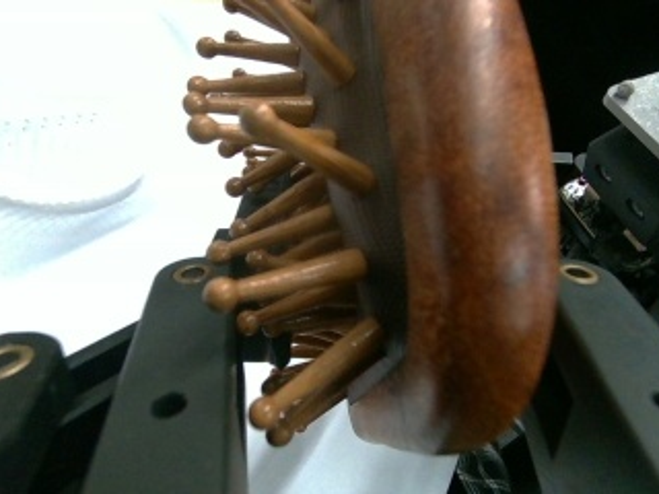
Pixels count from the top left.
depth of the wooden bristle pins seen at 293,278
I need it in centimetres. Return JSON.
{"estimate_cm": 7.0}
Say the depth of the point at 87,375. I need it in centimetres. Return JSON.
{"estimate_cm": 7.3}
What's the range from the camera to the point at 587,318, in centimetres? Return JSON.
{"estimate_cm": 7.0}
How far does the point at 211,342 lie from the point of view of this shot, in centimetres? Return JSON.
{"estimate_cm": 6.6}
Could you estimate how far the point at 176,29 is from the camera, in centimetres? Return JSON.
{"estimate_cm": 45.4}
Identify whichever of the point at 365,457 and the point at 71,453 lies farther from the camera. Return JSON.
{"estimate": "point at 365,457"}
